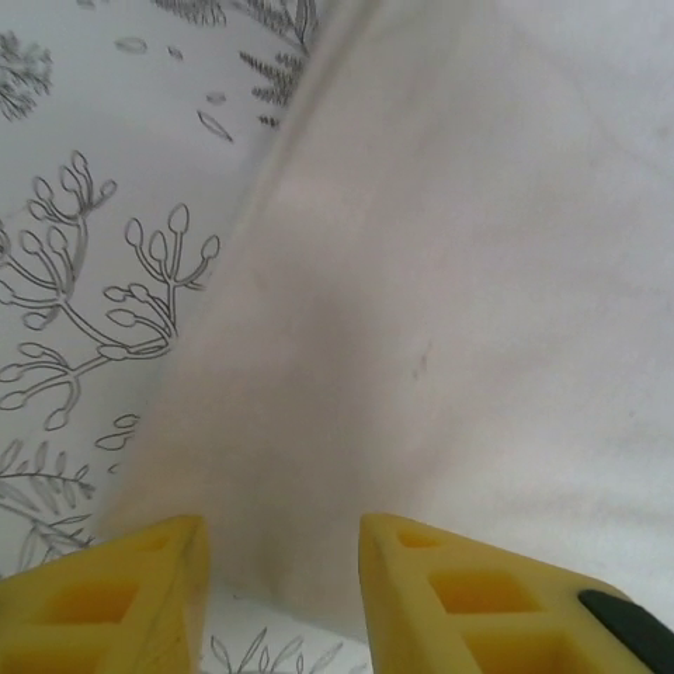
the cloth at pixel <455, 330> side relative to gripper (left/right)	right
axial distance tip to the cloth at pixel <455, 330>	4 cm
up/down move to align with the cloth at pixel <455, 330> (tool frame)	up 2 cm
